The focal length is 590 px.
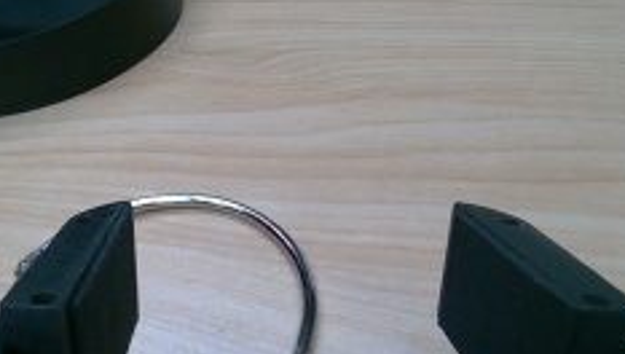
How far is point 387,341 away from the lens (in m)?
0.144

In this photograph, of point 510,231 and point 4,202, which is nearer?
point 510,231

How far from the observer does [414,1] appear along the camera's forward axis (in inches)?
10.63

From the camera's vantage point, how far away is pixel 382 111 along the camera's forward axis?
0.698 ft

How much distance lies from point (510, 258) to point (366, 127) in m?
0.124

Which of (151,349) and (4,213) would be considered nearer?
(151,349)

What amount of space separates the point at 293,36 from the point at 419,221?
0.382 ft

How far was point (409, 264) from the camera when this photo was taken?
162mm

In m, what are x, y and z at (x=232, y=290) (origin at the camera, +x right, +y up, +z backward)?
(-0.022, -0.031, -0.157)

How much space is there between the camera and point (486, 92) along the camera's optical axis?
218mm

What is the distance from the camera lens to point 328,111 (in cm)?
21.5

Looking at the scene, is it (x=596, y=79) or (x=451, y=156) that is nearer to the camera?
(x=451, y=156)

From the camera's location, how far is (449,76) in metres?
0.226

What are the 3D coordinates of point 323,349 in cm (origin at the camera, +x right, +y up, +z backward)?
(0.2, -4.3, -14.3)

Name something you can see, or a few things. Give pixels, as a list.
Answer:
- ring (266, 248)

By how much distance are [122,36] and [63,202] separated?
8.1cm

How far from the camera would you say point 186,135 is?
0.684 feet

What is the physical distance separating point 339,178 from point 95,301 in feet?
0.397
